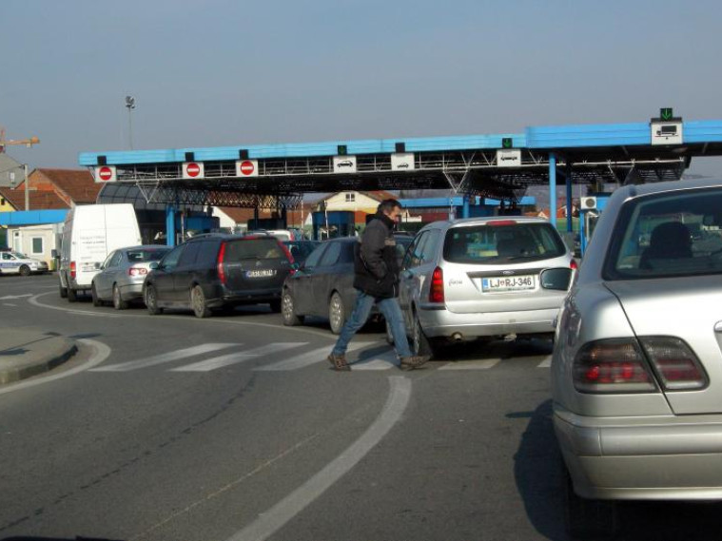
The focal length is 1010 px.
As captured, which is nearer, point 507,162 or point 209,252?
point 209,252

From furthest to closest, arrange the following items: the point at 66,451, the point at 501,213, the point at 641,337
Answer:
the point at 501,213 → the point at 66,451 → the point at 641,337

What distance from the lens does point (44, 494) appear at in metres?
6.44

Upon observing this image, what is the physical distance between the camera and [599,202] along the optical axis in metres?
38.8

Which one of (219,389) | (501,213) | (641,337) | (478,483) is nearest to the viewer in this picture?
(641,337)

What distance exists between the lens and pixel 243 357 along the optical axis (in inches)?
547

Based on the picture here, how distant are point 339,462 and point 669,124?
37736 millimetres

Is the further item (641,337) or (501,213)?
(501,213)

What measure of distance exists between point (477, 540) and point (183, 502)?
190 centimetres

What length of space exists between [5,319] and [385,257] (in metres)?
15.1

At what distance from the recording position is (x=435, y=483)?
6317mm

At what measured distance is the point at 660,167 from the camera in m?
56.0

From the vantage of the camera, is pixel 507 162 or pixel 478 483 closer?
pixel 478 483

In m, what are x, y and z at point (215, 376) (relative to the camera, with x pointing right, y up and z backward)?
(-1.72, -1.26, -11.95)

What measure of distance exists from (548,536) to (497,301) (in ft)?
21.5

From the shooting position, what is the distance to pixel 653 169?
58.2m

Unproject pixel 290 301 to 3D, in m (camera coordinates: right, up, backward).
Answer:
(-1.29, -0.57, -18.50)

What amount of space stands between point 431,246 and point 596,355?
8.03 m

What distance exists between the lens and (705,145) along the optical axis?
4542 centimetres

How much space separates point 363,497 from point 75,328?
15.5 metres

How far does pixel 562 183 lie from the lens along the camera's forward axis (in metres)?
69.1

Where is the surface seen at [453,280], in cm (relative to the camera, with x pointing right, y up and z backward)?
(106, -11, -1159)

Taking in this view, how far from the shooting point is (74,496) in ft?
20.8
